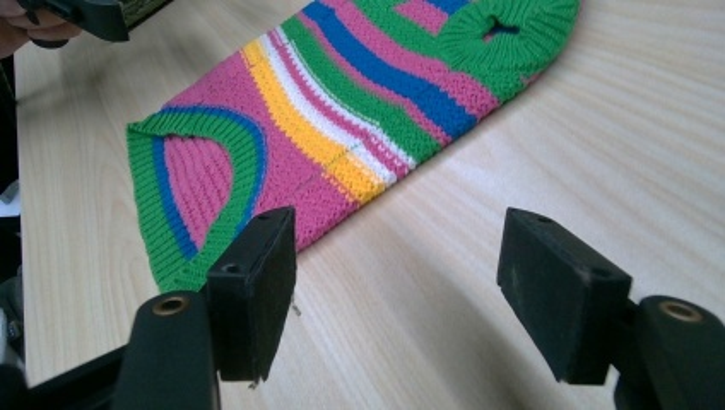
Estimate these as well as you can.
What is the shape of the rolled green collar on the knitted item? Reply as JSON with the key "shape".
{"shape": "round"}
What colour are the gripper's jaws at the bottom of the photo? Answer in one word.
Black
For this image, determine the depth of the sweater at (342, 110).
195 mm
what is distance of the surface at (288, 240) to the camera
91 mm
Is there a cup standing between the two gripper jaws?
No, there isn't one.
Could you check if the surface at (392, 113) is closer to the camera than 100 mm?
no
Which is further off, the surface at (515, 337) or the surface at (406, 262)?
the surface at (406, 262)
